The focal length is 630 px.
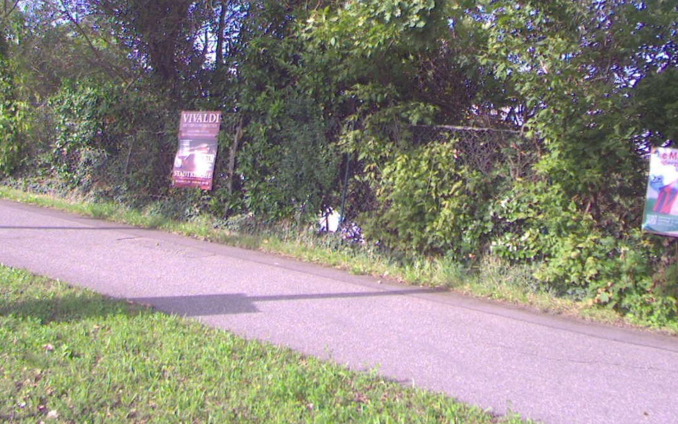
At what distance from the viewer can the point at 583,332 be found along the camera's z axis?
6.04 m

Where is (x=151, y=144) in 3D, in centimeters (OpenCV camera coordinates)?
(-326, -114, 1077)

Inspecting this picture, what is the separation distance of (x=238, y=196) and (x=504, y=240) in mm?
3997

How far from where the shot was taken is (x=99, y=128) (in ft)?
36.0

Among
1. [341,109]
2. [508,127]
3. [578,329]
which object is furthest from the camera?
[341,109]

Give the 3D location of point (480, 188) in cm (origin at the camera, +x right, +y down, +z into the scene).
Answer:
(167, -28, 756)

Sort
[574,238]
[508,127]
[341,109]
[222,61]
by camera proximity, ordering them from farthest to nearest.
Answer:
[222,61]
[341,109]
[508,127]
[574,238]

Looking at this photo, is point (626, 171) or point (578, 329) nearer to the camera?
point (578, 329)

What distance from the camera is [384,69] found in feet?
27.6

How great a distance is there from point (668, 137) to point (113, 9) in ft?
27.7

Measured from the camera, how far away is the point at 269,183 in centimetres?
911

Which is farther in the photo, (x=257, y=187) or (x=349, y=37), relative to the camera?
(x=257, y=187)

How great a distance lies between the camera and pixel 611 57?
773 cm

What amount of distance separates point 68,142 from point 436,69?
678 cm

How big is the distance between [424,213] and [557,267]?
1640 millimetres

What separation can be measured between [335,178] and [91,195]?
4.92 metres

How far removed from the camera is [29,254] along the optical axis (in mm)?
6873

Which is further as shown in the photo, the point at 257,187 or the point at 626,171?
the point at 257,187

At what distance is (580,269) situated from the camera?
6.89 meters

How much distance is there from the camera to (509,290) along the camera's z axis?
7.20m

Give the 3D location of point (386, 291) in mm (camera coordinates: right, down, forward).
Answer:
(504, 825, 6938)

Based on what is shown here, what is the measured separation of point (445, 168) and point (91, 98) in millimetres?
6809

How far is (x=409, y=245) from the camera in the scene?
26.3 feet
